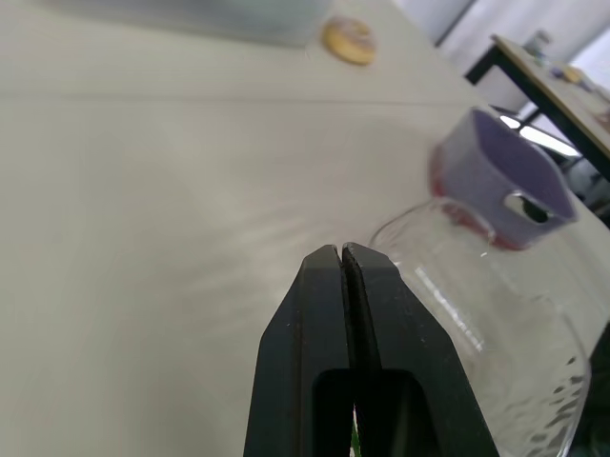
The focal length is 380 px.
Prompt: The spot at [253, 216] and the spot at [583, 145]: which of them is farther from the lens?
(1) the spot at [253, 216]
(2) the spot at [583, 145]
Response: (2)

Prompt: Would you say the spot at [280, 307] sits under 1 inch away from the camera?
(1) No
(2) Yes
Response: (1)

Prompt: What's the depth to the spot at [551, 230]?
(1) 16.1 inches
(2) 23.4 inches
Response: (1)

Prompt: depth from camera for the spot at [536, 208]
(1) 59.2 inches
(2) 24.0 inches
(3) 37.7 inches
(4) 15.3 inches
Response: (4)

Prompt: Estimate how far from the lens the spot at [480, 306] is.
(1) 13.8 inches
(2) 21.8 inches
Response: (1)

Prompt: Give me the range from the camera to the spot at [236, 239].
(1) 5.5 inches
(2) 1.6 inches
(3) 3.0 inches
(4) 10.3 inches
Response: (4)

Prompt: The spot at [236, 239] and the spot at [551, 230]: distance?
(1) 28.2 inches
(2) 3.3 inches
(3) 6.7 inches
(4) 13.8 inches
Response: (4)

